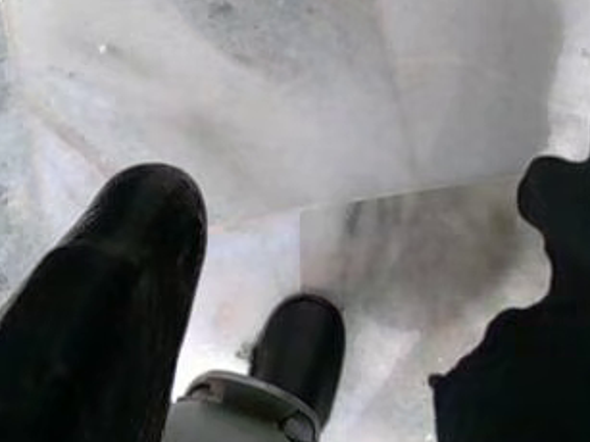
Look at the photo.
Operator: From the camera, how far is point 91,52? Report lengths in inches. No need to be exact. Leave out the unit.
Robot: 26
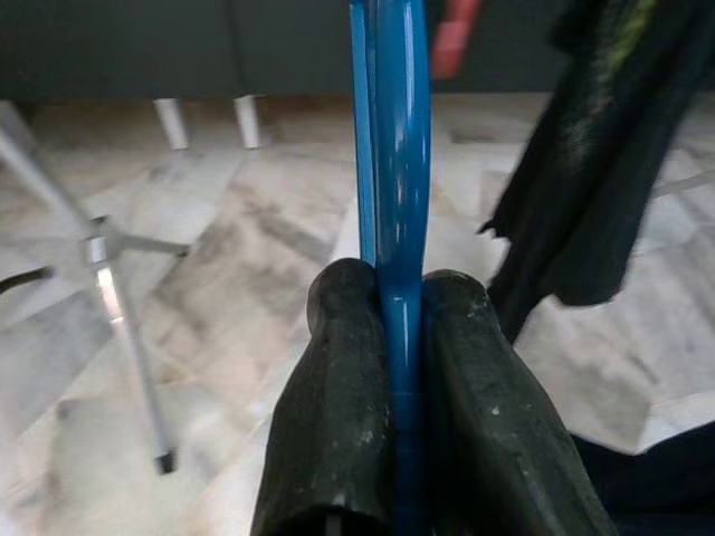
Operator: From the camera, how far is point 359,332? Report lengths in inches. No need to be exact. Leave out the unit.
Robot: 3
